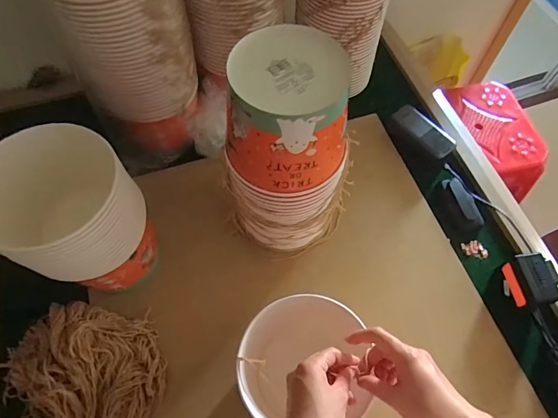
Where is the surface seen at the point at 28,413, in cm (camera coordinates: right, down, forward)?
(-34.7, 28.4, 54.9)

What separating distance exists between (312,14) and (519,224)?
53.1cm

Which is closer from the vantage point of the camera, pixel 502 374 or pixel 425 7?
pixel 502 374

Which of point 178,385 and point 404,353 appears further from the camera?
point 178,385

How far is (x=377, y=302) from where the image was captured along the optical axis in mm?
638

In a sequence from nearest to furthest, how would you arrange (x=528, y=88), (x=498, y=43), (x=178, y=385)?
1. (x=178, y=385)
2. (x=498, y=43)
3. (x=528, y=88)

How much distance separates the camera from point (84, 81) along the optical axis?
22.72 inches

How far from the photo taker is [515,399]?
0.550 meters

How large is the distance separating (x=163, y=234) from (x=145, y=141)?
7.03 inches

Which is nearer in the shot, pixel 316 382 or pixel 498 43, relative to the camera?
pixel 316 382

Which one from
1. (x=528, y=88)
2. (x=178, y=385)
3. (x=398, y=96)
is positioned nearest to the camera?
(x=178, y=385)

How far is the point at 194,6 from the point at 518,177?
0.861m

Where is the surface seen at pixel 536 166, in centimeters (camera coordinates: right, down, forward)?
(63.1, -10.5, 92.7)

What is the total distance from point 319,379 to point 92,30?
0.482 meters

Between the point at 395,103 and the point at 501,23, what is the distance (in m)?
0.787

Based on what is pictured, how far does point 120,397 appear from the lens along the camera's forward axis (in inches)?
20.80

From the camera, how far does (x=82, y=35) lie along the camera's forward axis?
1.613ft

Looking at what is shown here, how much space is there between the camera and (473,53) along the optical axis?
1.378 meters

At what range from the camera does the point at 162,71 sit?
0.564m

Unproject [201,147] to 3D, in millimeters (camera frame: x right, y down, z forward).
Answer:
(-149, -119, 751)

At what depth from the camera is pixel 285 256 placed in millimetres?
665

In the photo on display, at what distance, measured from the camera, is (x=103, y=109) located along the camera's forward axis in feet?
2.050

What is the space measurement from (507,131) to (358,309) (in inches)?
27.73
